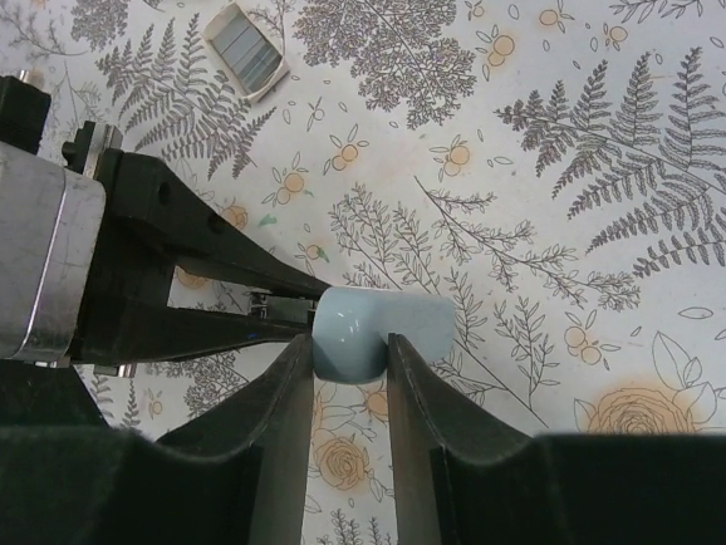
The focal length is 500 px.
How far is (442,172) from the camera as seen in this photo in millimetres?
256

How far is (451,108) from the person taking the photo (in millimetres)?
258

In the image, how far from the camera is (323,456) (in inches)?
10.26

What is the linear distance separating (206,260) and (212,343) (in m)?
0.032

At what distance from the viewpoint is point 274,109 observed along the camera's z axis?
0.967 ft

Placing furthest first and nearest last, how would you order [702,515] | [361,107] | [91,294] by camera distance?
[361,107], [91,294], [702,515]

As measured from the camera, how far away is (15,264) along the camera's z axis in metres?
0.093

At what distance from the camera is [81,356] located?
0.148 meters

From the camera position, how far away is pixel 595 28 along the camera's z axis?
23.8cm

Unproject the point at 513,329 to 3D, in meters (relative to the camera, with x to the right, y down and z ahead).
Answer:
(0.072, 0.027, 0.236)

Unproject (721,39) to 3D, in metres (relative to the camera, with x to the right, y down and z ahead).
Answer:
(0.158, -0.103, 0.220)

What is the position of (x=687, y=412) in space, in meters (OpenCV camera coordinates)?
(0.138, 0.059, 0.208)

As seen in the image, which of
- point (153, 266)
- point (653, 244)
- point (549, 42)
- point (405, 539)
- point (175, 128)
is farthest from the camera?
point (175, 128)

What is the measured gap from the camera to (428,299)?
0.681ft

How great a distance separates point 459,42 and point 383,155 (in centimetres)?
7.0

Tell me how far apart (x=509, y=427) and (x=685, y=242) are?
184 millimetres

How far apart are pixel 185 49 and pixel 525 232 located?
24.8cm

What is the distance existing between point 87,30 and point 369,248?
0.278m

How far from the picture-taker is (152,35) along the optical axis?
1.098ft

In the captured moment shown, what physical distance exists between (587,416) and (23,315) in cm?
21.7

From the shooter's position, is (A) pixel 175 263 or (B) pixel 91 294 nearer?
(B) pixel 91 294

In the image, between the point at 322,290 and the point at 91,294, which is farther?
the point at 322,290

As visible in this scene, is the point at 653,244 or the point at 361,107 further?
the point at 361,107
